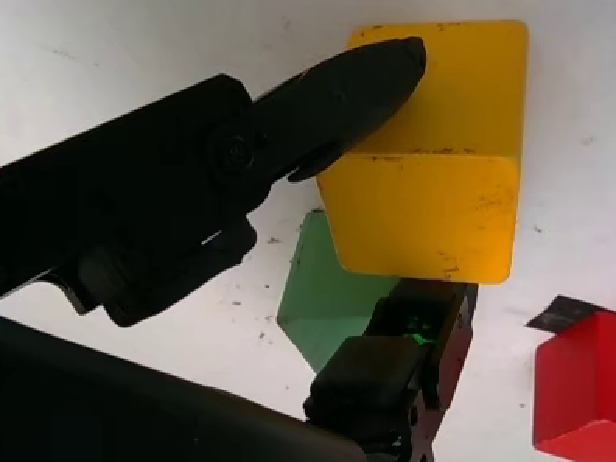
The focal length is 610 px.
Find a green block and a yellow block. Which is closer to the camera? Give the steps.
Green block: at (327, 307), depth ≈ 20.5 cm
Yellow block: at (425, 182), depth ≈ 14.2 cm
Depths: 14.2 < 20.5
Closer: yellow block
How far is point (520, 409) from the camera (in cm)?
35.0
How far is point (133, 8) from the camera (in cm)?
17.8
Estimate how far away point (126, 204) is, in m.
0.083
